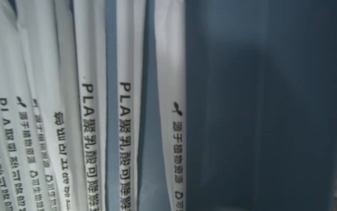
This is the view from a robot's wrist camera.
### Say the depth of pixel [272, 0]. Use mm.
Around 75 mm.

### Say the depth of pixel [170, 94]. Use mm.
Around 84 mm.

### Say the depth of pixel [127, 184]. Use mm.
Around 92 mm.

